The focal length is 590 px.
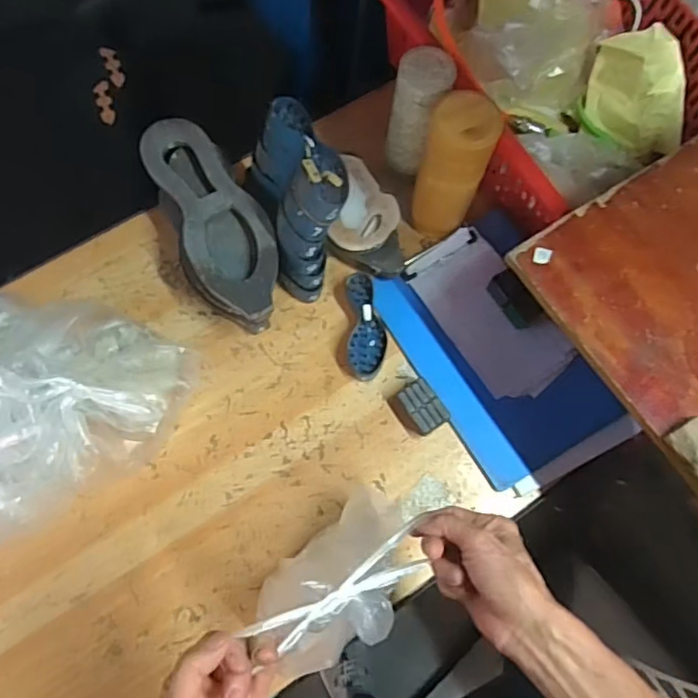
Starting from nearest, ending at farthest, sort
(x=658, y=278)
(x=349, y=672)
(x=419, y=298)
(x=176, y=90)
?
(x=658, y=278) → (x=419, y=298) → (x=349, y=672) → (x=176, y=90)

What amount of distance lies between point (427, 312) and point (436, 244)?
101 mm

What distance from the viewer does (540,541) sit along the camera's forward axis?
1.418 m

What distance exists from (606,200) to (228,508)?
538 mm

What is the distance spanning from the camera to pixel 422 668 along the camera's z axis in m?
1.398

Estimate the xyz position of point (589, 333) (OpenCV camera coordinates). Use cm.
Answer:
(22.5, -1.5, 54.7)

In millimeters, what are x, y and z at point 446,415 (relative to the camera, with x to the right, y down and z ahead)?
(118, 80, 703)

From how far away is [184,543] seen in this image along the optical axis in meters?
0.682

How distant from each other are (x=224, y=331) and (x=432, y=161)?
0.335 meters

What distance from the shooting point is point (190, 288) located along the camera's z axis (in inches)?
30.64

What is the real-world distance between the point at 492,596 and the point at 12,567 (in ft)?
1.794

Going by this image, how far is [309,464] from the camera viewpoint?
2.340 feet

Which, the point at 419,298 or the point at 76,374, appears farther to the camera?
the point at 419,298

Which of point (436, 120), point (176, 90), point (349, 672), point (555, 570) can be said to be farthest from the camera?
point (176, 90)

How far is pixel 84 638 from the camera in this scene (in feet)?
2.114

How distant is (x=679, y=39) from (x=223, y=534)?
862 millimetres

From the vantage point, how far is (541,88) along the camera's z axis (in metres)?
0.799

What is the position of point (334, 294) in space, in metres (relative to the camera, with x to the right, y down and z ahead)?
(-0.019, -0.073, 0.785)

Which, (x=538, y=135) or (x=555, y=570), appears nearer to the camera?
(x=538, y=135)

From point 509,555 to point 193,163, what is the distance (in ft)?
1.938

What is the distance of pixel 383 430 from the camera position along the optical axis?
0.728 m

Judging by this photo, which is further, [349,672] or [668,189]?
[349,672]

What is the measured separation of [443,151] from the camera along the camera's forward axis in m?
0.652
